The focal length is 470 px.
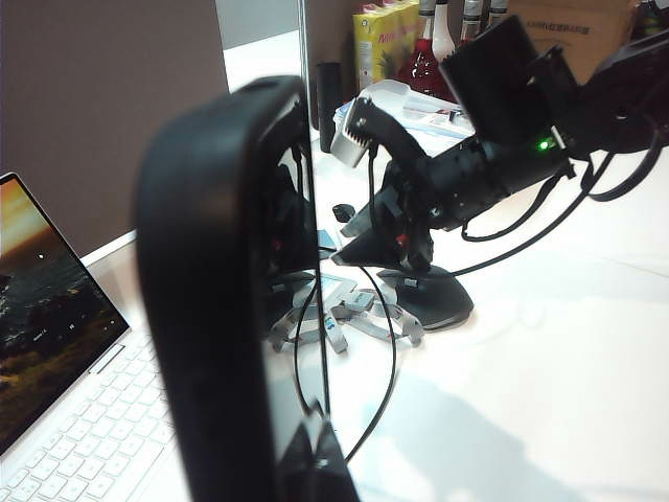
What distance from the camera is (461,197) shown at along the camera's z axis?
1.205 ft

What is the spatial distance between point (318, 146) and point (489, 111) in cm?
65.3

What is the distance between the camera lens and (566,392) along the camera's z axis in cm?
46.6

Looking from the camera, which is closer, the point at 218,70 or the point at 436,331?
the point at 436,331

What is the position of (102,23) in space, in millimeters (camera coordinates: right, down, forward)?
(-276, -262, 546)

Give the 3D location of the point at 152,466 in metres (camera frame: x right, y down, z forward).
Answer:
(-0.161, 0.181, 0.402)

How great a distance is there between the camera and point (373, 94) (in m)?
0.798

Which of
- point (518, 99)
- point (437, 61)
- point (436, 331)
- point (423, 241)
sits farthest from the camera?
point (437, 61)

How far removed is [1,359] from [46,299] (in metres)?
0.066

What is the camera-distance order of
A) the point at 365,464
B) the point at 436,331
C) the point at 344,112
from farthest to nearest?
the point at 344,112 → the point at 436,331 → the point at 365,464

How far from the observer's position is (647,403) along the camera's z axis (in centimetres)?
45.4

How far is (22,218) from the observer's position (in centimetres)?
45.2

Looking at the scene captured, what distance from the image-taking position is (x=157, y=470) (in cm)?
40.0

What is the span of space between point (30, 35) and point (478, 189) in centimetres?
47.7

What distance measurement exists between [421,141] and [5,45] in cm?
52.4

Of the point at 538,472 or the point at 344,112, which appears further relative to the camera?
the point at 344,112

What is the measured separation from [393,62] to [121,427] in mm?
807

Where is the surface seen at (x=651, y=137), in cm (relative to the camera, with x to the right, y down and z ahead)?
(18.6, -6.9, 28.8)

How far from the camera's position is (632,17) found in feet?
3.236

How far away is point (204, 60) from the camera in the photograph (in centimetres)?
68.0

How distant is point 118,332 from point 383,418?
11.90 inches

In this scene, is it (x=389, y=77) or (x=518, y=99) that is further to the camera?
(x=389, y=77)

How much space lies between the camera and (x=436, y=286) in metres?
0.540
